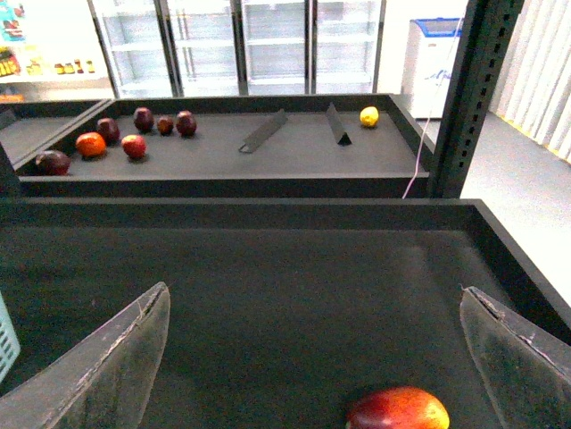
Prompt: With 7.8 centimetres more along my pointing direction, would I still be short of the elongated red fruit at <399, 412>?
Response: yes

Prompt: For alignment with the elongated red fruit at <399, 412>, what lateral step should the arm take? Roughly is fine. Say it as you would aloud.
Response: right twelve centimetres

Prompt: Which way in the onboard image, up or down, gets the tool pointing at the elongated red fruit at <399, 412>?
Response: down

